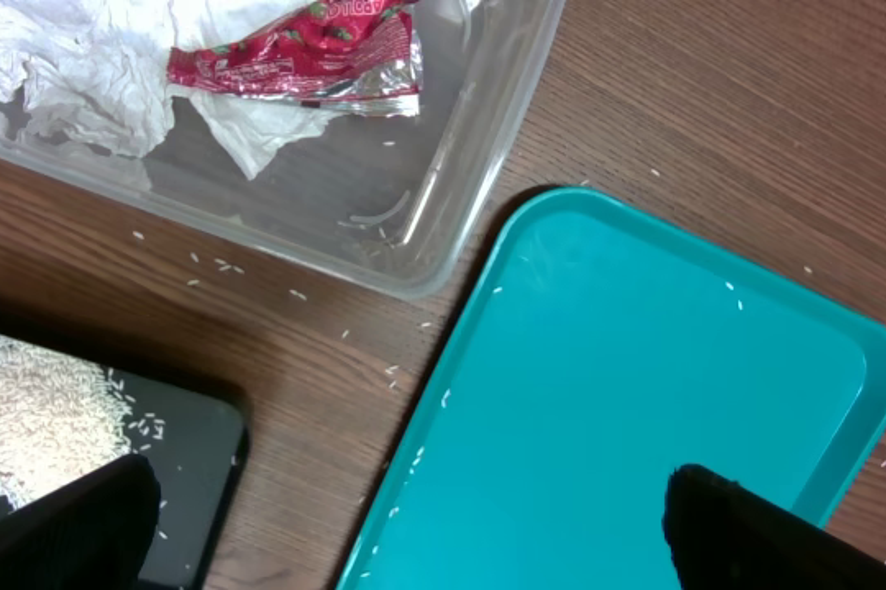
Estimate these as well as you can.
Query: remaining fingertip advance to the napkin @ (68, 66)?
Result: 22.5 cm
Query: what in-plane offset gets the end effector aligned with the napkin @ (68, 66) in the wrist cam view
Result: 17.8 cm left and 5.9 cm up
